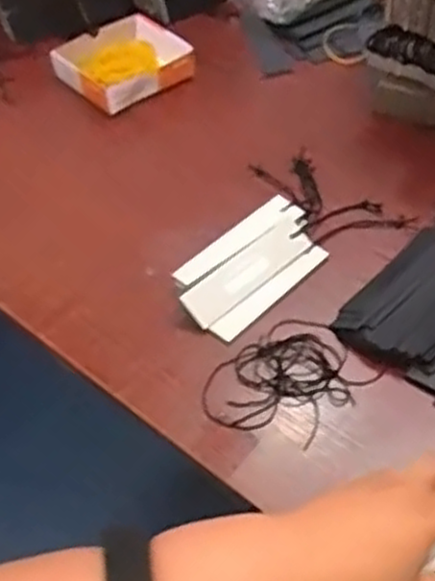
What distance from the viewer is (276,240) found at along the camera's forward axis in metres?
0.649

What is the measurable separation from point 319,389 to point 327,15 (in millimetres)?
510

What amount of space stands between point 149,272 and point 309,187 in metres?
0.180

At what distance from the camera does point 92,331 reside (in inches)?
24.08

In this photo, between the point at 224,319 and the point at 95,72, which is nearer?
the point at 224,319

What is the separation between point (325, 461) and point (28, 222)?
1.177ft

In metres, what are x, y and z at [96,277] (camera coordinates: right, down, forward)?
(-0.100, -0.009, 0.656)

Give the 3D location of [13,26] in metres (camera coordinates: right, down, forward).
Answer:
(-0.216, -0.282, 0.886)

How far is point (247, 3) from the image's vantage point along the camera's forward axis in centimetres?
93.6

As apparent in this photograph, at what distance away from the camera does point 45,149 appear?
0.782 m

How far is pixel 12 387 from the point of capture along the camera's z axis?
1.437 metres

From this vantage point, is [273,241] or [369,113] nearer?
[273,241]

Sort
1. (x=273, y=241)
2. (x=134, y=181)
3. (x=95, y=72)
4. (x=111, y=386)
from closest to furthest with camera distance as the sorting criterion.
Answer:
1. (x=111, y=386)
2. (x=273, y=241)
3. (x=134, y=181)
4. (x=95, y=72)

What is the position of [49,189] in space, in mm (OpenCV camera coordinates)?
(-154, -91, 740)

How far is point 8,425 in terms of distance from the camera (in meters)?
1.408

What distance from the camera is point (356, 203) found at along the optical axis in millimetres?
712

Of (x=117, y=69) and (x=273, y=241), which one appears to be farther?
(x=117, y=69)

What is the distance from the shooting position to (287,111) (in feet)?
2.656

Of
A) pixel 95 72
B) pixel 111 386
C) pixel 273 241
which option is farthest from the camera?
pixel 95 72

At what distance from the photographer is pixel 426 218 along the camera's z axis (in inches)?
26.81

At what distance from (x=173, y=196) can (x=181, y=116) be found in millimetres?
143

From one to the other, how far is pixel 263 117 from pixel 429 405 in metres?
0.384

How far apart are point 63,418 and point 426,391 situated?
98.6 centimetres
